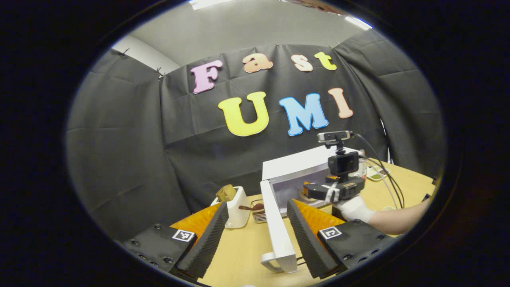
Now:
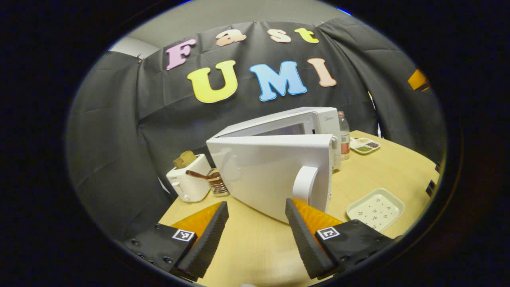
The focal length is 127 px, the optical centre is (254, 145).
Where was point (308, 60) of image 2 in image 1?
[329, 91]
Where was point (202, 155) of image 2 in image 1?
[241, 188]
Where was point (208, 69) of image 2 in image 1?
[239, 99]
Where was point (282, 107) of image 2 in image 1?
[308, 142]
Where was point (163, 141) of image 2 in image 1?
[192, 169]
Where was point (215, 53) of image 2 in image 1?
[244, 81]
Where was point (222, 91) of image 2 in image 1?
[254, 125]
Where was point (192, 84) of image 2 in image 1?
[224, 115]
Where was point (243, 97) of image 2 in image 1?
[273, 131]
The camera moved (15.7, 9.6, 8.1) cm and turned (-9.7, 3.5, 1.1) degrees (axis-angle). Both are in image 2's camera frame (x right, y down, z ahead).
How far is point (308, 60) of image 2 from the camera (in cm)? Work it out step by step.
Match in image 1: (329, 91)
Lens distortion: too large to triangulate
Depth: about 75.4 cm
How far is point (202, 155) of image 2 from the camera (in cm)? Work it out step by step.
Match in image 1: (241, 188)
Lens distortion: too large to triangulate
Depth: about 62.3 cm
